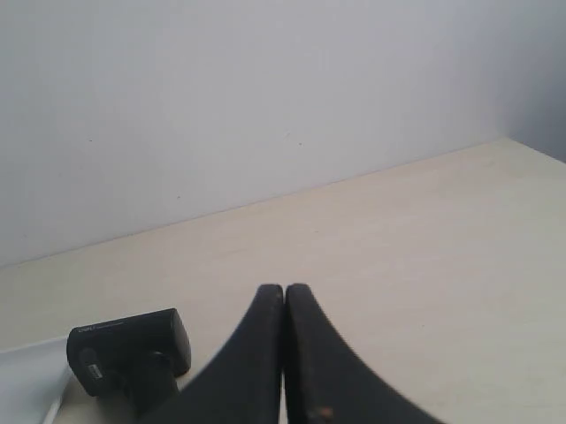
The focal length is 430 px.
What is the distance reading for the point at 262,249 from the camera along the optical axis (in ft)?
1.865

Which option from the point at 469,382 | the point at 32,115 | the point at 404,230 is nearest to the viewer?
the point at 469,382

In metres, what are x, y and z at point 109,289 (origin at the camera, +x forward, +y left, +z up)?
(0.574, 0.226, -0.124)

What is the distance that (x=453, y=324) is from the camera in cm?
38.2

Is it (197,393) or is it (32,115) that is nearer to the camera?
(197,393)

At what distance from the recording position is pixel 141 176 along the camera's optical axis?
0.648 metres

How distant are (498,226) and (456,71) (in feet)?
0.819

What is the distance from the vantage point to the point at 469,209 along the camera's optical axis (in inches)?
21.05

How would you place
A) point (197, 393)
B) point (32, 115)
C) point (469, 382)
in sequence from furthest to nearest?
point (32, 115)
point (469, 382)
point (197, 393)

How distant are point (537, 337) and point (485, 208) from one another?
0.688 feet

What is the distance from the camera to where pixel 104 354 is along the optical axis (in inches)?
14.41

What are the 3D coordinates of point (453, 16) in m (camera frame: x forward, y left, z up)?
(0.590, -0.229, 0.239)

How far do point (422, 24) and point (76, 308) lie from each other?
0.583 metres

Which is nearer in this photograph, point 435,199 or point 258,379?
point 258,379

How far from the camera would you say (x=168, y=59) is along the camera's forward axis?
579 millimetres

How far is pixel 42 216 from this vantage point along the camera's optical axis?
662mm

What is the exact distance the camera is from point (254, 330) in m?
0.090

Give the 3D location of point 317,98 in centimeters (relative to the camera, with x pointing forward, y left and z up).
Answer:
(62.2, -5.0, 13.7)

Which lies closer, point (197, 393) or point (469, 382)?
point (197, 393)

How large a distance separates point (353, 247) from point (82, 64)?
0.418 m

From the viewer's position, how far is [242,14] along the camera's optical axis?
56.4 cm

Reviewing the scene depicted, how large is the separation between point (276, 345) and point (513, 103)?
0.686 m

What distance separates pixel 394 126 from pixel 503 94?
0.538 ft
